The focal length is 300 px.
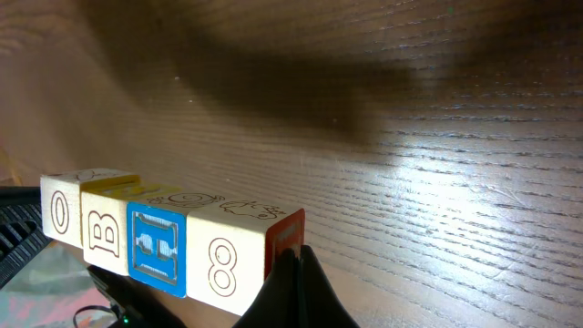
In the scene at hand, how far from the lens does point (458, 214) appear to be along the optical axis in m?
0.118

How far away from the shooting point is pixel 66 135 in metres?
0.381

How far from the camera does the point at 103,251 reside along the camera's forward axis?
0.370 feet

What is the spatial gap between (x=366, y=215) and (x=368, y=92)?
6.0cm

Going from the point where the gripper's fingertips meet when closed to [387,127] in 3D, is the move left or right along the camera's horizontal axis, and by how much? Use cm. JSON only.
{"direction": "right", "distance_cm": 4.1}

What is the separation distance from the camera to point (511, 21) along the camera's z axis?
0.283 ft

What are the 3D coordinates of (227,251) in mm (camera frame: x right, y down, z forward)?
(-18, 26, 88)

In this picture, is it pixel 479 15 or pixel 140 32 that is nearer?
pixel 479 15

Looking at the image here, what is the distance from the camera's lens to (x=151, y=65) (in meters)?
0.205

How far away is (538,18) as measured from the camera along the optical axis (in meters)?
0.083

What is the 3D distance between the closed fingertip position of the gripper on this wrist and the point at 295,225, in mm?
15

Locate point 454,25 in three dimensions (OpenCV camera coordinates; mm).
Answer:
(53, -44, 95)

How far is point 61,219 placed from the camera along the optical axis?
0.408 ft

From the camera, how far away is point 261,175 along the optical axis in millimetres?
181

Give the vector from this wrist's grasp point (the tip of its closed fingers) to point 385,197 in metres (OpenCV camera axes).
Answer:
(0.045, -0.019, 0.041)

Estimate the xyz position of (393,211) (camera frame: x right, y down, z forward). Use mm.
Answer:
(48, 23, 136)

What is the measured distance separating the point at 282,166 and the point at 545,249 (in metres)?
0.117

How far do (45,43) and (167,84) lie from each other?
8.34 inches

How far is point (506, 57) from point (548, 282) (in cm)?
8.4

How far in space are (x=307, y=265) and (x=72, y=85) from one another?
1.119 ft

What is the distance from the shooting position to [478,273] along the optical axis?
0.123 m

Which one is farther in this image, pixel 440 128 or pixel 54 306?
pixel 54 306

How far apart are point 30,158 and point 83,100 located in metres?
0.403

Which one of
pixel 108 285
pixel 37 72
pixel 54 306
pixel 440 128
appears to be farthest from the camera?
pixel 54 306

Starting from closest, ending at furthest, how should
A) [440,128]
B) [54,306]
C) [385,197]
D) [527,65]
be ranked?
[527,65] < [440,128] < [385,197] < [54,306]

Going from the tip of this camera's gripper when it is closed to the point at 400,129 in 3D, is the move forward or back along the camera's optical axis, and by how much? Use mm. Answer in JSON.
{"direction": "forward", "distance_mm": 24}

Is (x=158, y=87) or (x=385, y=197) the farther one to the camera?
(x=158, y=87)
